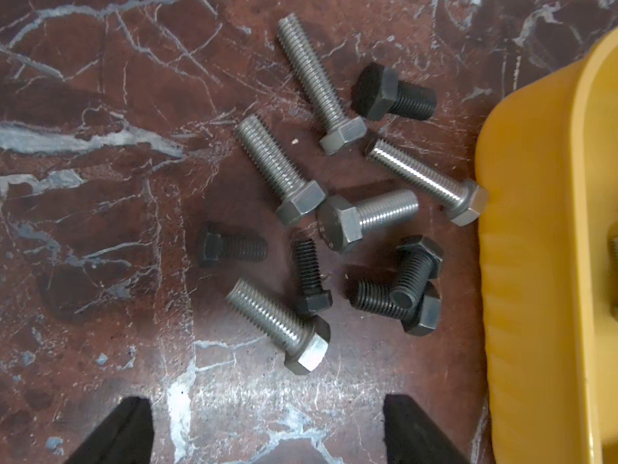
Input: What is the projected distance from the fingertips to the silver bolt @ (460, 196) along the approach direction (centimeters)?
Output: ~10.7 cm
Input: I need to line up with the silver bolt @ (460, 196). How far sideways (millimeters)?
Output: right: 101 mm
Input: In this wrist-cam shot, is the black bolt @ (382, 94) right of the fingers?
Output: yes
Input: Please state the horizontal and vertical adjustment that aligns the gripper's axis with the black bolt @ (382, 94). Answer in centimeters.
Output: right: 5.4 cm; up: 5.9 cm
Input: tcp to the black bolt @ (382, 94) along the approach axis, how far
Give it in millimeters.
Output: ~110 mm
